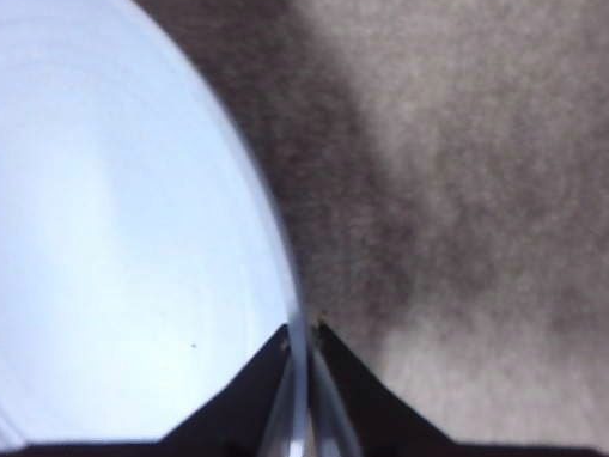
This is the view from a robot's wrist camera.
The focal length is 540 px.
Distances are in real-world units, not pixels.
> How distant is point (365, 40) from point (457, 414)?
~9 centimetres
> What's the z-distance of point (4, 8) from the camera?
~15 centimetres
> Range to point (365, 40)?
~13 centimetres
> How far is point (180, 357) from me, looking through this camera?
~16 centimetres
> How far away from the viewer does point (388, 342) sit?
~14 centimetres
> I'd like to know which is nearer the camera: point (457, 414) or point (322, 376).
Point (322, 376)
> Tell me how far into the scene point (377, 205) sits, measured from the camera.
~13 centimetres
